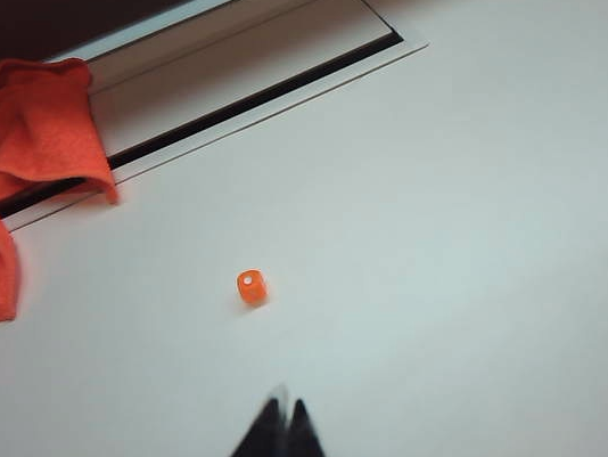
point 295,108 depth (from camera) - 340 millimetres
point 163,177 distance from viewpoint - 331 millimetres
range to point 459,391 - 214 millimetres
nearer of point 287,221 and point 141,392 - point 141,392
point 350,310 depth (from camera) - 247 millimetres
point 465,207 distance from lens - 265 millimetres
